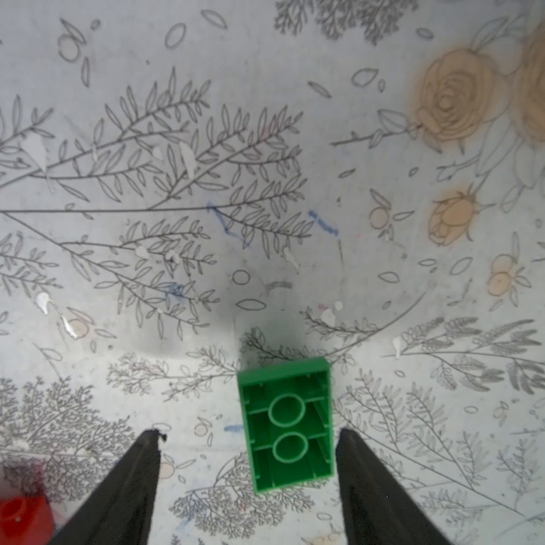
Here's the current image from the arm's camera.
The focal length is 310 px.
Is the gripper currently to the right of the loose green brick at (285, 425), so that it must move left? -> No
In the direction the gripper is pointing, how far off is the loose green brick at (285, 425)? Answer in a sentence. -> Along the tool axis, the loose green brick at (285, 425) sits beyond the tool tip by 0.011 metres.
